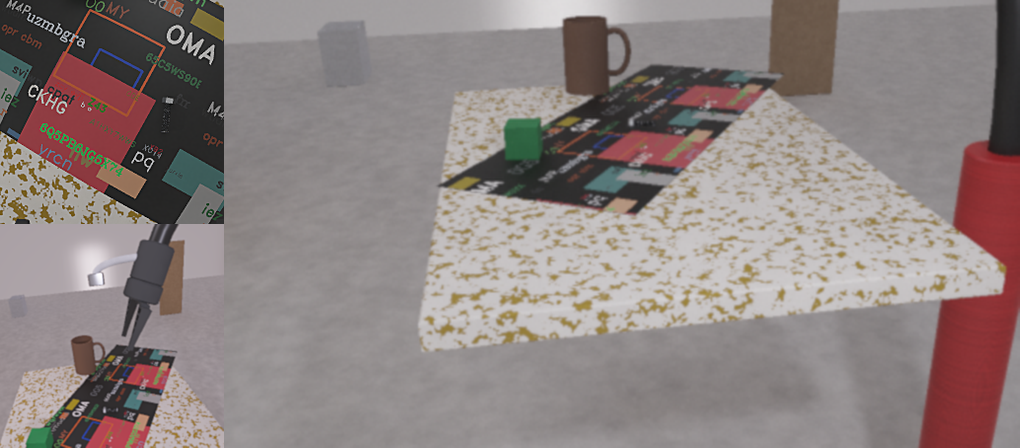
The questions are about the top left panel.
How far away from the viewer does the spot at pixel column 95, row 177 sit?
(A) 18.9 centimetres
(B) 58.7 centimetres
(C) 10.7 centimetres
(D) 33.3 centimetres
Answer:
D
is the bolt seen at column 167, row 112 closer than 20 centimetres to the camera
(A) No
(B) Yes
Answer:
A
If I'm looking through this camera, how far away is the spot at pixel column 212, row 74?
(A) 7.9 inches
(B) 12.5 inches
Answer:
B
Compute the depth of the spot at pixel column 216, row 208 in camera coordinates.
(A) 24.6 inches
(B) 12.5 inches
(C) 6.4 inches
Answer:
B
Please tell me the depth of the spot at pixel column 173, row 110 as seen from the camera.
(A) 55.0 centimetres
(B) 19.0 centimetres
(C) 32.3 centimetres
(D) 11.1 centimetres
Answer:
C
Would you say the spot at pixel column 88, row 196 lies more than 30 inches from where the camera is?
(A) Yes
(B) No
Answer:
B
